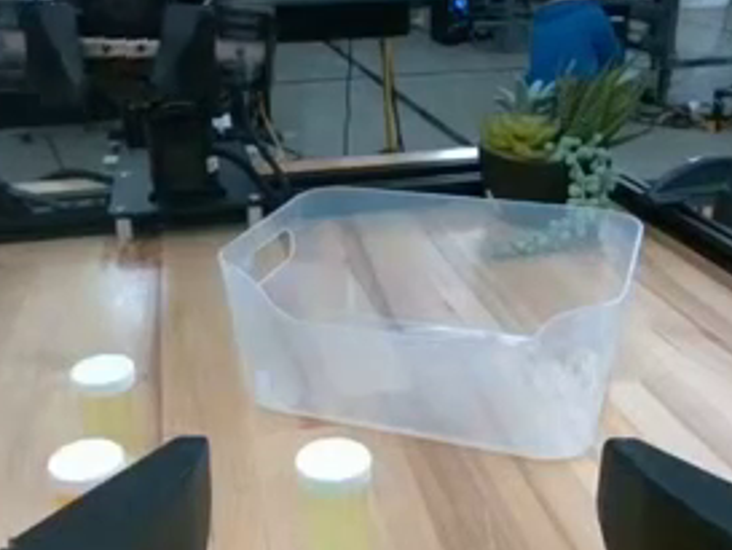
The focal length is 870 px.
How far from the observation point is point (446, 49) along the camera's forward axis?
4.961m

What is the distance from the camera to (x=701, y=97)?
16.630 ft

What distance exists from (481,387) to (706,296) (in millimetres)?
253

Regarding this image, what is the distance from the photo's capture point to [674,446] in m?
0.426

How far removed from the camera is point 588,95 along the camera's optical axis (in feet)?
2.397

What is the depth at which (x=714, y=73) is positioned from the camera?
201.41 inches

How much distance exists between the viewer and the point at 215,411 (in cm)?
46.4

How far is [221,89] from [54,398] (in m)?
0.224

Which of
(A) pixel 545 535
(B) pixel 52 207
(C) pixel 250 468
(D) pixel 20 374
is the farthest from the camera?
(B) pixel 52 207

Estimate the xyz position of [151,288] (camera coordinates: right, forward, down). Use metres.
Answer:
(-0.155, 0.624, 0.010)

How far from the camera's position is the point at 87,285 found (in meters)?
0.631

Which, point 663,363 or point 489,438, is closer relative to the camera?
point 489,438

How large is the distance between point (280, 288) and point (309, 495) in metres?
0.219

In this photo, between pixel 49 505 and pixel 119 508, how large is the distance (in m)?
0.339

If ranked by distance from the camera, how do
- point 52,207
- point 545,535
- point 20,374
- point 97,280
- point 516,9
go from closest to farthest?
1. point 545,535
2. point 20,374
3. point 97,280
4. point 52,207
5. point 516,9

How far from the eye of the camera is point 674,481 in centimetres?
9.1

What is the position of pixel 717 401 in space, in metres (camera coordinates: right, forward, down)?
(0.188, 0.469, 0.068)

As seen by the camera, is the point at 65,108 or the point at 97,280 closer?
the point at 65,108

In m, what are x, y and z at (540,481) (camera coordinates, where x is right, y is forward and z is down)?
(0.080, 0.402, 0.096)

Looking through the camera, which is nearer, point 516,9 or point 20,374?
point 20,374

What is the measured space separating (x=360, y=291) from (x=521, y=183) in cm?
21.9

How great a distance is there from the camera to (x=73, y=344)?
21.24 inches

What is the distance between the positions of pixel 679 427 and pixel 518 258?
0.474 ft
